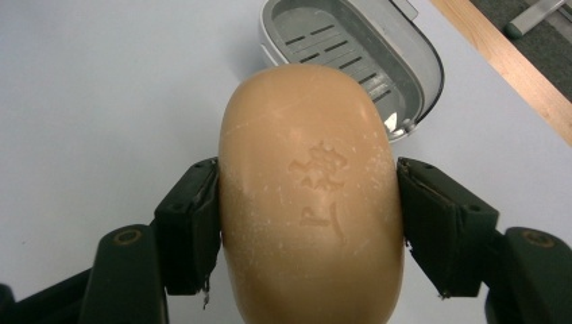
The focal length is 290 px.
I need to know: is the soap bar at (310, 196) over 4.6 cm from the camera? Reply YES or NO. YES.
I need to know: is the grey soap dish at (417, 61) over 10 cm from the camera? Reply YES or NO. YES.
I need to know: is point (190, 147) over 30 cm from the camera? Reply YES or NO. NO.
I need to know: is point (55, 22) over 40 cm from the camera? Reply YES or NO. NO.
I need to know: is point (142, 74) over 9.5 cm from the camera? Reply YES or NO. YES.
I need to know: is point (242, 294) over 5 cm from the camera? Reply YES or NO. YES.
